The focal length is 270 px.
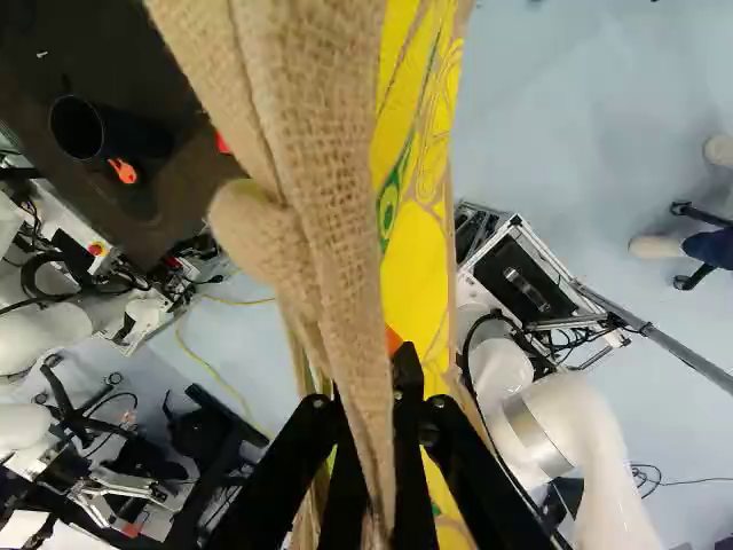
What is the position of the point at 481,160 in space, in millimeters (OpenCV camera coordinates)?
(433, -515, 1113)

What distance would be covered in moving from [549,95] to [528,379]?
3.603ft

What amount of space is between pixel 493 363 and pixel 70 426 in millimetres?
2297

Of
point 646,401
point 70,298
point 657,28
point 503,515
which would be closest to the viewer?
point 503,515

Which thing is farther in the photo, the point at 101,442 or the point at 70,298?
the point at 101,442

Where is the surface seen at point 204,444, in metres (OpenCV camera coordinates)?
(-0.960, 0.882, 1.514)

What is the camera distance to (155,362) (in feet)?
5.070

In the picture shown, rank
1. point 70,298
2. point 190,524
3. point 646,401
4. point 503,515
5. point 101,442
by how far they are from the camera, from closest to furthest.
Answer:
point 503,515 < point 70,298 < point 190,524 < point 646,401 < point 101,442

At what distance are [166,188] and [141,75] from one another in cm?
20.6

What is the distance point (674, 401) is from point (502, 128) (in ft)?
5.830

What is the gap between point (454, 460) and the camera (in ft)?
0.355

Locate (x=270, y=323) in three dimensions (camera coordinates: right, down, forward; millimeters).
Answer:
(-546, 193, 1422)

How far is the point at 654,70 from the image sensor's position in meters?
0.969

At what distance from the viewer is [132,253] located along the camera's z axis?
0.621 meters

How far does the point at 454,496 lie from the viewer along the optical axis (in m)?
0.108

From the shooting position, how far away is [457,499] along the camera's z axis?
105 mm

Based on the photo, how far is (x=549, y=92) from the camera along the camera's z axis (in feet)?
3.339

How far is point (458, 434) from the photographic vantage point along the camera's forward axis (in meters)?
0.109

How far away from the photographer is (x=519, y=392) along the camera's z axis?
0.447 meters

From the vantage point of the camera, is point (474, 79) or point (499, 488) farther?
point (474, 79)

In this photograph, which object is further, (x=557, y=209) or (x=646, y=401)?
(x=646, y=401)

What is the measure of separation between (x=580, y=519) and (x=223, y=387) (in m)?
1.746

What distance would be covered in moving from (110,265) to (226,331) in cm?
70.0
